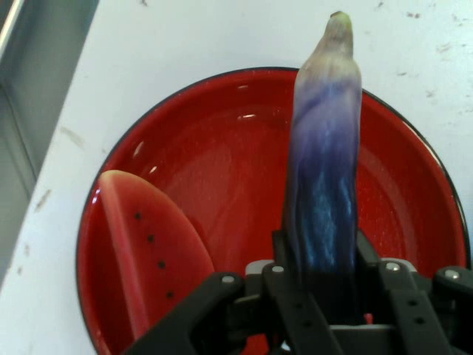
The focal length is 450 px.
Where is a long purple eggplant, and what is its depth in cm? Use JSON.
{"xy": [326, 170], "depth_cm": 15.3}
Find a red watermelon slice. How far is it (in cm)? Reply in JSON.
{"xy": [148, 251], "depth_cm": 25.9}
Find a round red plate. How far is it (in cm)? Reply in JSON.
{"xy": [237, 147], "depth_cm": 33.5}
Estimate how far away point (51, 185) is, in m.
0.355
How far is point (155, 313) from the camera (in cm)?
24.4
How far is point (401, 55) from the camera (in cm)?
33.7
